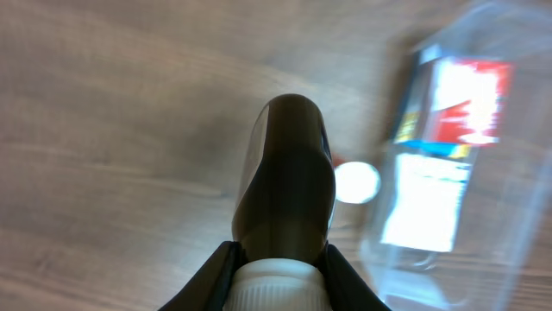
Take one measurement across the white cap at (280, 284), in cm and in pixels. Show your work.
Actual span: about 2.4 cm
Edge pixels: (232, 284), (323, 284)
Span in pixels = 323 - 232 = 91 px
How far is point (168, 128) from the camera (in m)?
0.342
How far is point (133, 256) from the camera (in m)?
0.367
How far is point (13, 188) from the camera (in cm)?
34.6
